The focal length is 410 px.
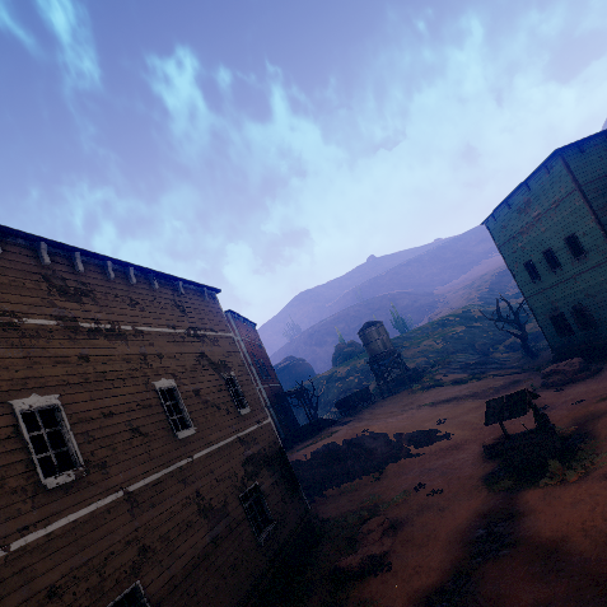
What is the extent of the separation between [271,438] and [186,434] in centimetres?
555

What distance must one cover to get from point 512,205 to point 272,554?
77.9ft

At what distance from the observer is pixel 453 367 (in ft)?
123

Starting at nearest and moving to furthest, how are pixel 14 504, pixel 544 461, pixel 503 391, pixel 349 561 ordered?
pixel 14 504, pixel 349 561, pixel 544 461, pixel 503 391

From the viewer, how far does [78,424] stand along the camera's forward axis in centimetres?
854

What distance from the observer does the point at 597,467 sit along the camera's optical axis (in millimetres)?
10331

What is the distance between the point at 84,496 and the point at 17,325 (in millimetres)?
3648

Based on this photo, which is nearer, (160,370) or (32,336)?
(32,336)

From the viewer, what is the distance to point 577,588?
6608 millimetres

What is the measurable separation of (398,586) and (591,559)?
14.6 feet

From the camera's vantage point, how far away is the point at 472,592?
309 inches

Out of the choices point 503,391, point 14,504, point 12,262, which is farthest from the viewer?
point 503,391

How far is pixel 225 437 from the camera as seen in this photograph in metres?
13.3

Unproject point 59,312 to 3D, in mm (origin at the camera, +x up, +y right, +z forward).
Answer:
(-272, -5514, 9700)

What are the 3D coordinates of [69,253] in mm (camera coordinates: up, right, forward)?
(1186, -5939, 11028)

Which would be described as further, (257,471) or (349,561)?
(257,471)

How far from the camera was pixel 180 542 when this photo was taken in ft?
30.2

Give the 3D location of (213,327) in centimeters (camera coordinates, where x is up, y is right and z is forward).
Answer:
(-106, -354, 1646)

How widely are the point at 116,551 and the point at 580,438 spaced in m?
14.0

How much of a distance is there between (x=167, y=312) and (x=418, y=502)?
36.7 ft

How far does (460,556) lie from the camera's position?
9360 mm

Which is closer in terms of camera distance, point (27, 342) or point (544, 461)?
point (27, 342)

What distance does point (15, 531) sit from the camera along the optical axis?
21.2 ft
